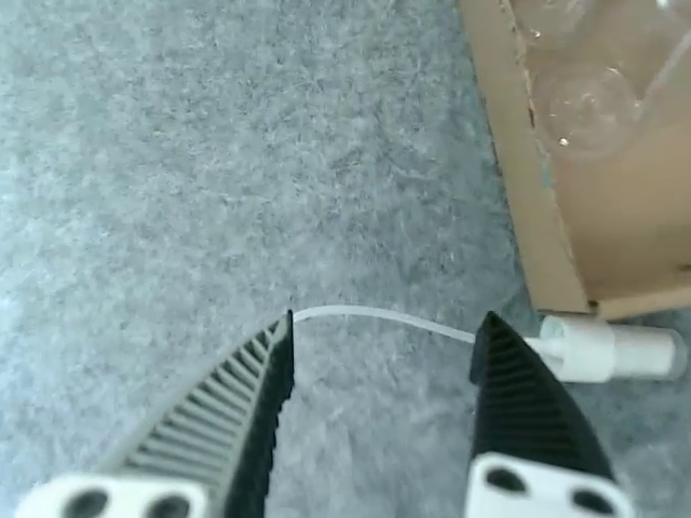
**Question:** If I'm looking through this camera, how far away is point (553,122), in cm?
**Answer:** 20.7 cm

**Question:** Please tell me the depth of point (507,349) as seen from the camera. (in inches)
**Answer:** 4.6 in

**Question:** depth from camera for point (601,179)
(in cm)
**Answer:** 20.1 cm

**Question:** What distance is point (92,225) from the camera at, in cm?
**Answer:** 20.8 cm

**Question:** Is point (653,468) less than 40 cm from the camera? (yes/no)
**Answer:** Yes

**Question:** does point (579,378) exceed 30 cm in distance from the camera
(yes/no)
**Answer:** No

